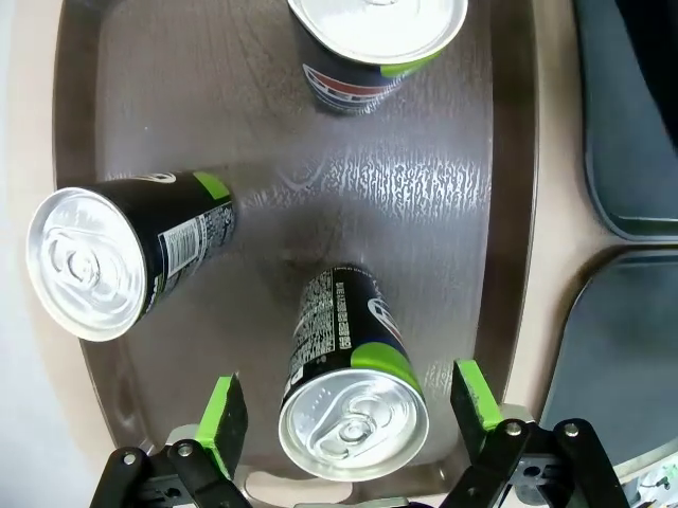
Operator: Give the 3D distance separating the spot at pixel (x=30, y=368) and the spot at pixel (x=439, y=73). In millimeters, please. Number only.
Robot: 396
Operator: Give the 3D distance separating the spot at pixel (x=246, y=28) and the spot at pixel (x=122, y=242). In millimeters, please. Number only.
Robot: 156
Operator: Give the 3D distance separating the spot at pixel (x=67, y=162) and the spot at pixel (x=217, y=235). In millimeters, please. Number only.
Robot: 120
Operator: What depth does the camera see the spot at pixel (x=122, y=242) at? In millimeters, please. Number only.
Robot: 103
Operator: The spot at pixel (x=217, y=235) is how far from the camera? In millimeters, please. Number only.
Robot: 183
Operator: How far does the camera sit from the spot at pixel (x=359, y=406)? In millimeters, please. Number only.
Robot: 118
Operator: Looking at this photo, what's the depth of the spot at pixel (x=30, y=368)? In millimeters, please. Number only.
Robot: 253
